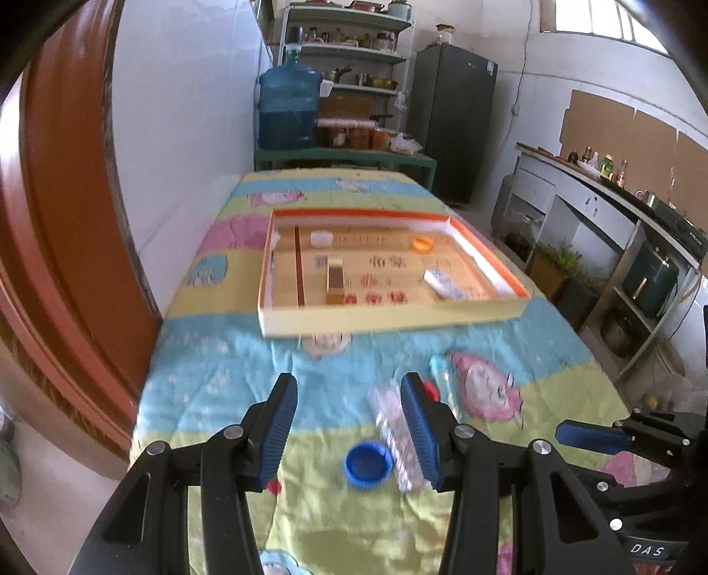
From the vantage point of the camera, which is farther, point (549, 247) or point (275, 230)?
point (549, 247)

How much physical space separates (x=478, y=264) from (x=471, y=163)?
2.202m

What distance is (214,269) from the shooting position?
30.5 centimetres

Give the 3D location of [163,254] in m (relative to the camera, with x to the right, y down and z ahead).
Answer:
(-0.204, -0.060, 0.239)

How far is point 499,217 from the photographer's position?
1619mm

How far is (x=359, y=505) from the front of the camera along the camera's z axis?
0.455 ft

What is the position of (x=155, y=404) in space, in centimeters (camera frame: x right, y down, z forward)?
(-15.8, 7.6, 16.7)

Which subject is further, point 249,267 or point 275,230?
point 275,230

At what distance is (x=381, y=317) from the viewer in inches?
9.50

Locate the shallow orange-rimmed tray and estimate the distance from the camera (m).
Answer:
(390, 316), 0.243 m

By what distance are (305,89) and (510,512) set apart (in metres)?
1.293

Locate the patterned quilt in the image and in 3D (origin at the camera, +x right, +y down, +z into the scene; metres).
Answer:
(221, 376), at (-0.105, 0.054, 0.198)

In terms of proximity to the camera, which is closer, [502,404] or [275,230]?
[502,404]

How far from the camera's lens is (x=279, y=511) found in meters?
0.129

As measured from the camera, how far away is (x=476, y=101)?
1554 mm

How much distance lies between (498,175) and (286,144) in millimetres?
1903

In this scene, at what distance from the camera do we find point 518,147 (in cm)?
112.4

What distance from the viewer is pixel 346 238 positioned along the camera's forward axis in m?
0.385

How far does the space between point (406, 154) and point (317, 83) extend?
51.9 cm
